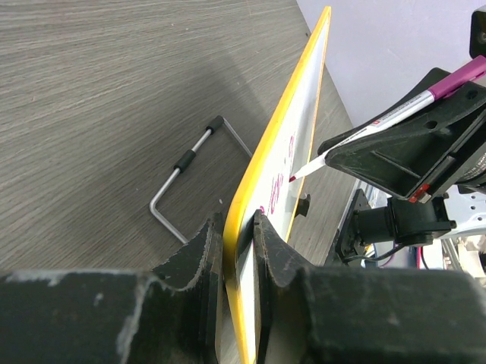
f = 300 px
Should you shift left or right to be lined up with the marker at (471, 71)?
Right
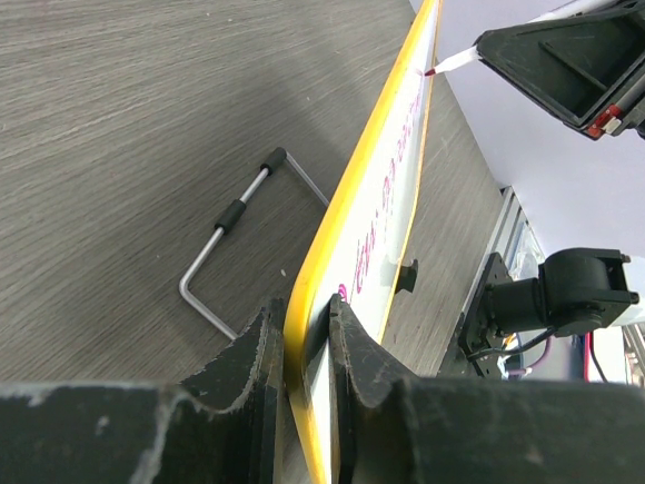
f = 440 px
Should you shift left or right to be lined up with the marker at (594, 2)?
Right
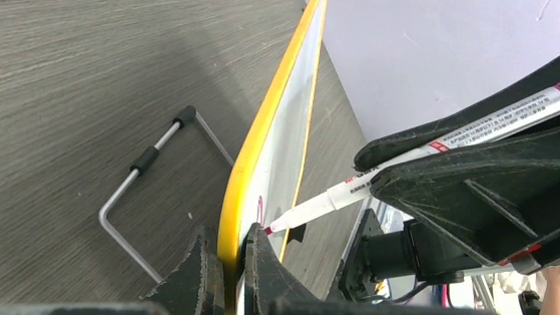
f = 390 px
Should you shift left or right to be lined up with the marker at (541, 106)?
Right
